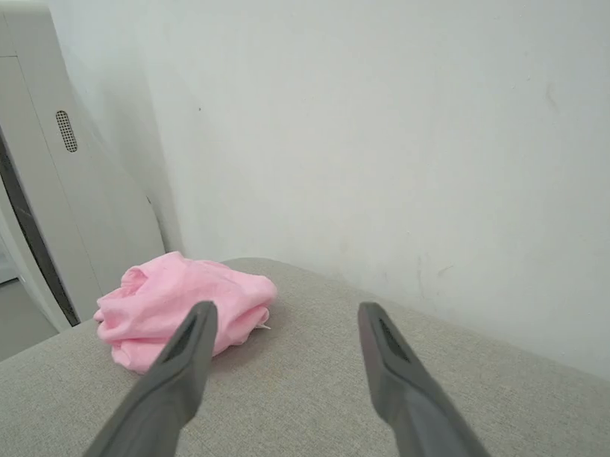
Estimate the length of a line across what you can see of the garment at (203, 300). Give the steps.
Real size ≈ 17.6 cm
Endpoints: (99, 326), (273, 284)
Size in the image = √((273 − 99)² + (326 − 284)²) = 179 px
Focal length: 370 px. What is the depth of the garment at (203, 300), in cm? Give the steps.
Depth = focal length × real size ÷ size in the image = 370 × 17.6 ÷ 179 = 36.4 cm
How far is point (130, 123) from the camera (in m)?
1.026
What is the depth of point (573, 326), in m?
0.438
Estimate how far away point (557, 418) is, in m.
0.280
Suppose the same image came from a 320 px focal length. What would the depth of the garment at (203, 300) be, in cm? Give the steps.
Depth = focal length × real size ÷ size in the image = 320 × 17.6 ÷ 179 = 31.5 cm
